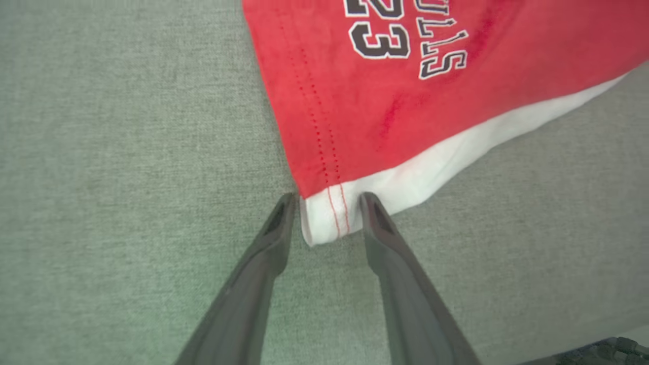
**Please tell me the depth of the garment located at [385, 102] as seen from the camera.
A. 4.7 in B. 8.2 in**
A

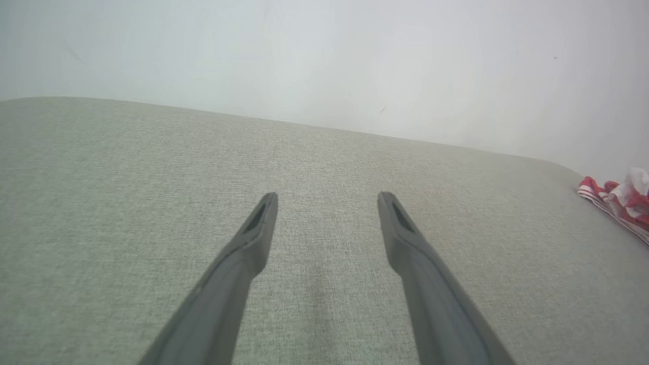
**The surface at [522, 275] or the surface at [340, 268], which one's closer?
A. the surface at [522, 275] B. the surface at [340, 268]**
B

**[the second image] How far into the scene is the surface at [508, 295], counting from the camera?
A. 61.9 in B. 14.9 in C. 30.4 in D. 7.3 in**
D

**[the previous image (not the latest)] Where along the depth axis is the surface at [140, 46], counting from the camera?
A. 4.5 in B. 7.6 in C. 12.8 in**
A

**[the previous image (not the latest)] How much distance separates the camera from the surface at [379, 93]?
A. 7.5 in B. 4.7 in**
B

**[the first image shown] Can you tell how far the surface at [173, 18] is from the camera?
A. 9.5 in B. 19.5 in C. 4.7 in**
C

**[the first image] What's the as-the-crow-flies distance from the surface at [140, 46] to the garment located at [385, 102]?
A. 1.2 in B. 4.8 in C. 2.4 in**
B

